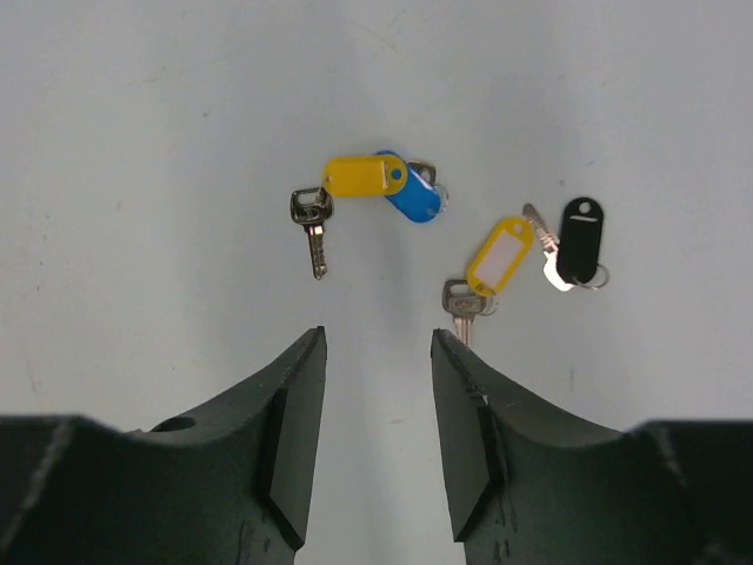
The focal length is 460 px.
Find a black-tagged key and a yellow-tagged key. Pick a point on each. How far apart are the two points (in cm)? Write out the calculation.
Black-tagged key: pixel (580, 239), depth ≈ 26.5 cm
Yellow-tagged key: pixel (365, 175), depth ≈ 25.7 cm
Difference in the image plane ≈ 12.9 cm
Depth difference = 26.5 − 25.7 = 0.8 cm
Distance = √(difference in the image plane² + depth difference²) = √(12.9² + 0.8²) = 12.9 cm
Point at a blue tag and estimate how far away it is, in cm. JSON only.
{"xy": [414, 200], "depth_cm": 26.5}
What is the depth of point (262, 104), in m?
0.279
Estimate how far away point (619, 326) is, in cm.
26.7
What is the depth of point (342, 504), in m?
0.284
